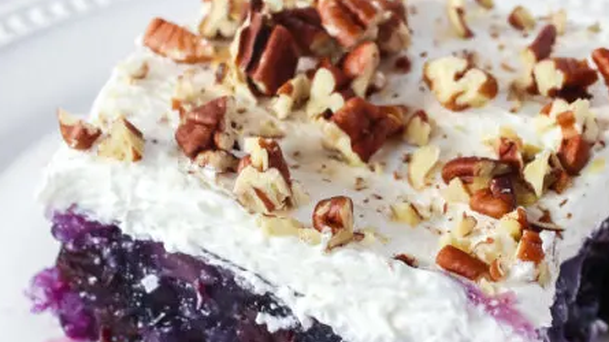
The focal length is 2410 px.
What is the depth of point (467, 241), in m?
0.330
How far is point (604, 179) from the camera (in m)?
0.345
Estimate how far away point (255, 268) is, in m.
0.335
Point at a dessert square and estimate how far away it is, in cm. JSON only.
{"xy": [377, 205], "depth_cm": 33.9}
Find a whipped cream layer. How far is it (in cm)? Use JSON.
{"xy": [383, 188], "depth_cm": 34.3}
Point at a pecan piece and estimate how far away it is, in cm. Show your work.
Location: (264, 51)
Edges: (249, 2), (275, 93)
Size in the image = √((275 - 249)² + (93 - 2)²) = 95 px
True size ≈ 1.4 cm
Depth = focal length × true size / size in the image = 2410 × 1.4 / 95 = 35.5 cm
